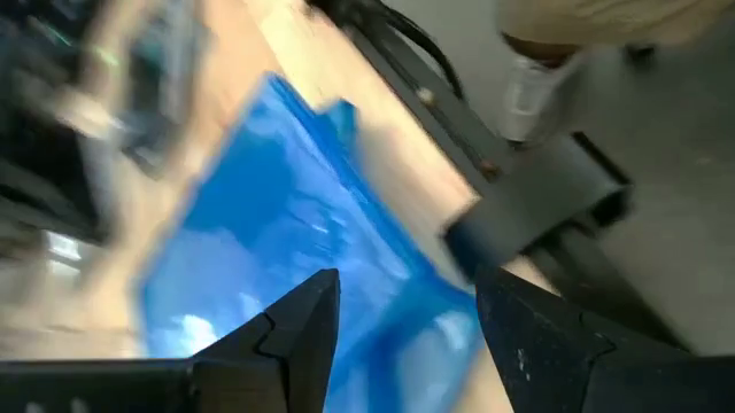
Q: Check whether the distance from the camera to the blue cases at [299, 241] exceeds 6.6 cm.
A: yes
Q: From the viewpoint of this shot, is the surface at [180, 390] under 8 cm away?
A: yes
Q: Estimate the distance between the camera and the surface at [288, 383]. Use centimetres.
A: 6.2
